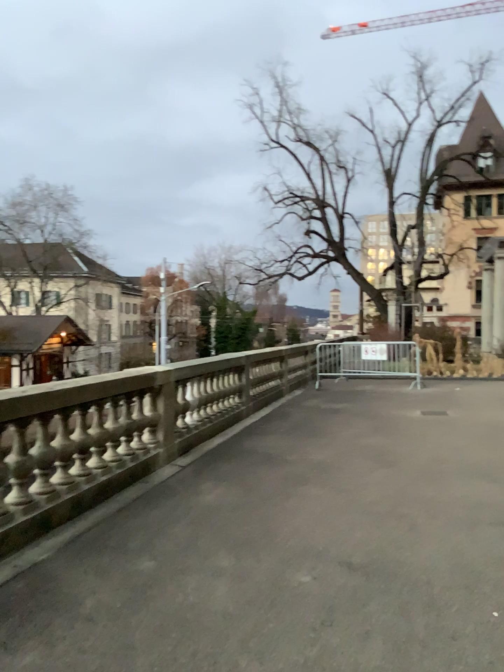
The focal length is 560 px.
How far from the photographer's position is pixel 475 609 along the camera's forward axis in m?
2.88

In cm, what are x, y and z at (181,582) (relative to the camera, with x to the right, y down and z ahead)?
(-41, 149, 327)

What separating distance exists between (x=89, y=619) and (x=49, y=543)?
1.09 m

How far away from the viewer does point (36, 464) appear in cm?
412

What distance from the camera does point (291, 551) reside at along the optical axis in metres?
3.69

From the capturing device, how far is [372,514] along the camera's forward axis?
14.2ft

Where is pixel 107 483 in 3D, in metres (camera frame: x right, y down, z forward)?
(-1.25, 1.34, 4.84)

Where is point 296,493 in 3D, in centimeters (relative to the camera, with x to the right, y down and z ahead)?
(41, 147, 494)

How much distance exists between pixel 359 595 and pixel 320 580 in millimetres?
287

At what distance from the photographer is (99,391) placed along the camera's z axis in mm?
4805

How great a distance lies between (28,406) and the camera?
395 centimetres

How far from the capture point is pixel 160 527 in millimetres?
4152

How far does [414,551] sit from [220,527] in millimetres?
1396

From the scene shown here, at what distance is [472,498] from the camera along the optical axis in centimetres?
462

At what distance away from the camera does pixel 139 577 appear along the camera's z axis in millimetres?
3340
